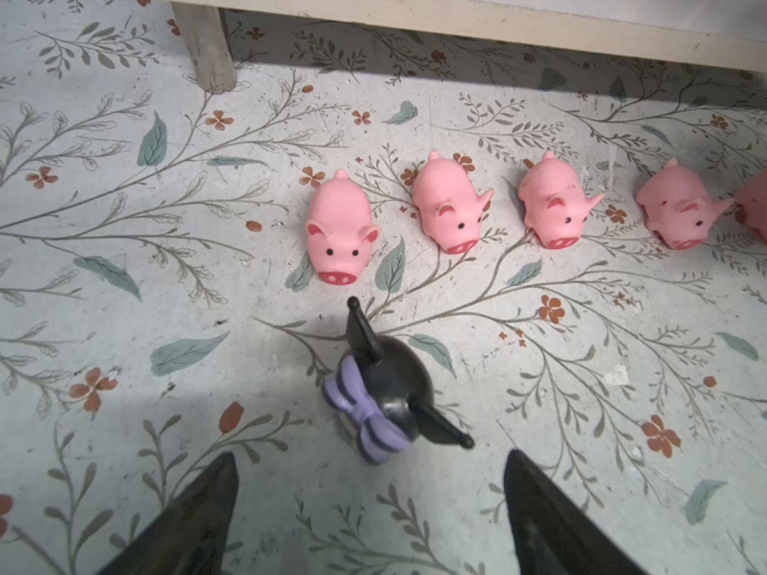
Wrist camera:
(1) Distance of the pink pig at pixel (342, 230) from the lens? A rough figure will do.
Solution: ~15 centimeters
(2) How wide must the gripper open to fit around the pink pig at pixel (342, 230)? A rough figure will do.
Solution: ~3 centimeters
